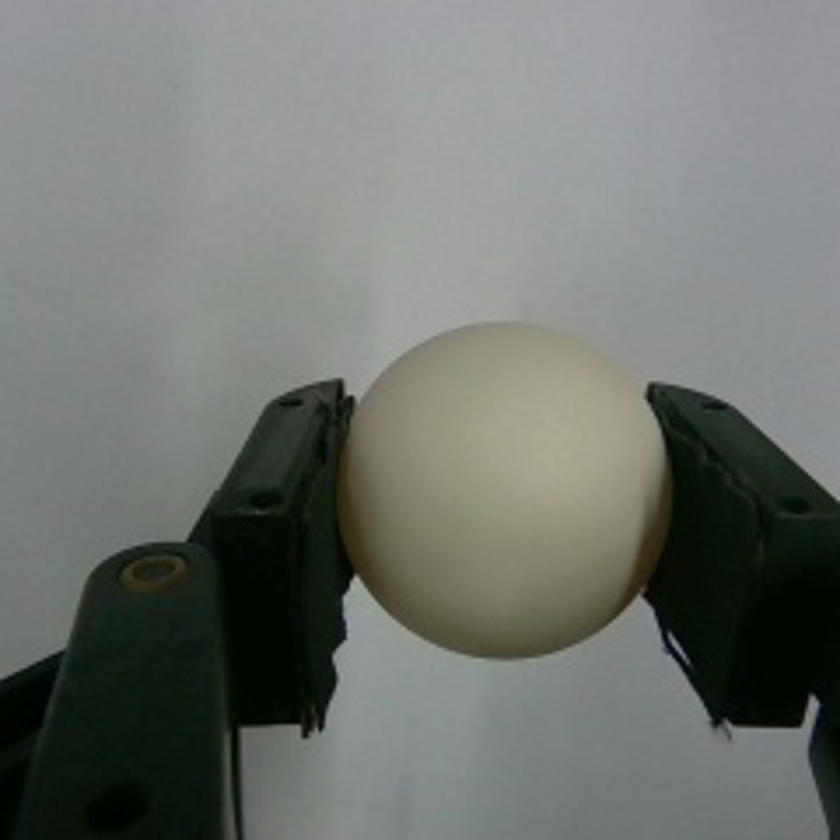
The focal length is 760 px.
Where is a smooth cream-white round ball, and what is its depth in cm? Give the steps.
Pixel: (502, 488)
Edges: (505, 323), (505, 656)
Apparent size = 656 - 323 = 333 px
Physical size ≈ 3.4 cm
Depth = focal length × physical size / apparent size = 760 × 3.4 / 333 = 7.8 cm
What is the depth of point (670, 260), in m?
0.230
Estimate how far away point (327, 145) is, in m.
0.219
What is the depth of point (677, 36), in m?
0.231
